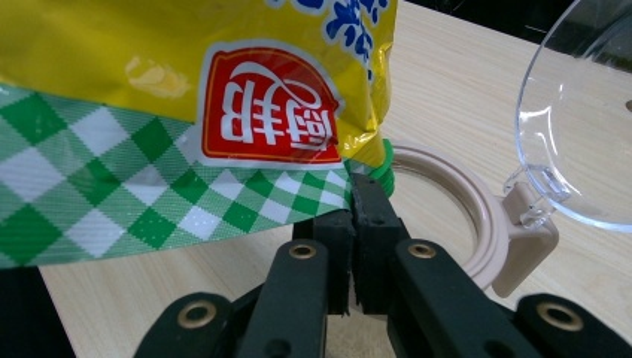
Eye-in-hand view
| sensor-to-jar lid at (582,112) distance (inches) | 5 |
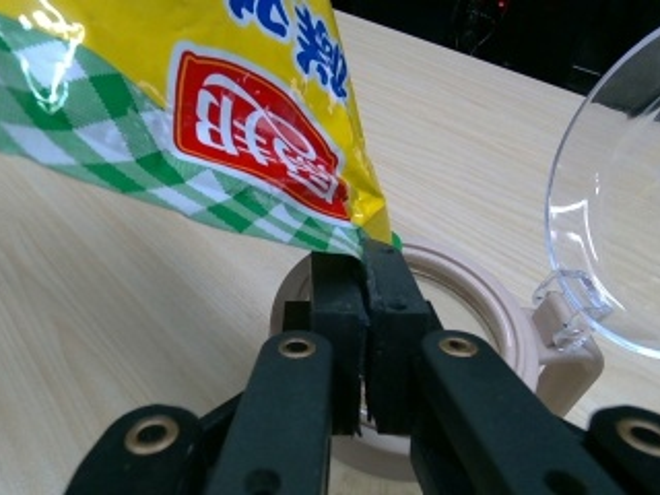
| sensor-to-spot at pixel (545,27) distance (inches) | 66 |
